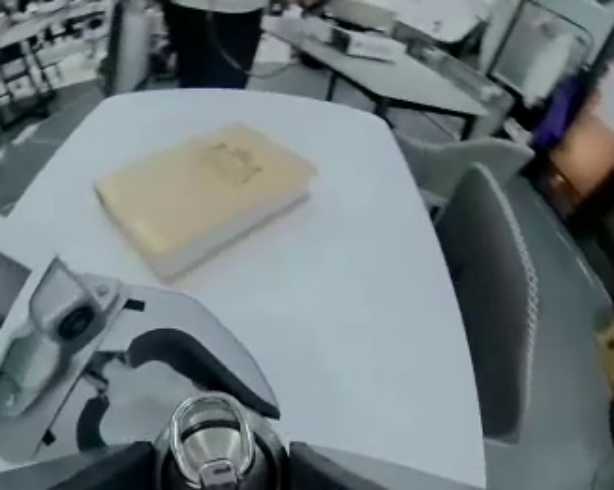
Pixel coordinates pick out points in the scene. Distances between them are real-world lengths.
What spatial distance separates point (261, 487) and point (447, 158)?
87.9 centimetres

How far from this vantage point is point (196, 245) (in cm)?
25.4

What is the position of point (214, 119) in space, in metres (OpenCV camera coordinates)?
(-0.146, -0.222, 0.469)

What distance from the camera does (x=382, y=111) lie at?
0.88 meters

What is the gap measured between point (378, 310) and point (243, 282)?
0.456ft

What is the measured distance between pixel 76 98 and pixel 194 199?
280.7cm

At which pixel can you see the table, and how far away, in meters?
[355,301], 0.291 meters

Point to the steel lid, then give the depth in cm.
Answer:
[209,460], 7.3 cm

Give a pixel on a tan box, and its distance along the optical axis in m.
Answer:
(205, 198), 0.281 m

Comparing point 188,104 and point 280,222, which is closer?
point 280,222

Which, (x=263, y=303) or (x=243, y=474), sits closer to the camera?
(x=243, y=474)

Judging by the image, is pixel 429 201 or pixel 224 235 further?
pixel 429 201

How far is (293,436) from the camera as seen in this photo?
193 mm

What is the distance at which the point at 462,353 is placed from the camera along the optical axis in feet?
0.95

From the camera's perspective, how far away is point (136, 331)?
0.11 m

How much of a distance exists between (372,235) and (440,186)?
626 millimetres

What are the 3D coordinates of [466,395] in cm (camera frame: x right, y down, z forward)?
(16.9, 13.9, 26.0)

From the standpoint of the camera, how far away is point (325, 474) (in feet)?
0.23

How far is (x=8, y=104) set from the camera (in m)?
1.71

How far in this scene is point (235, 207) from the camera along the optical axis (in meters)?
0.28
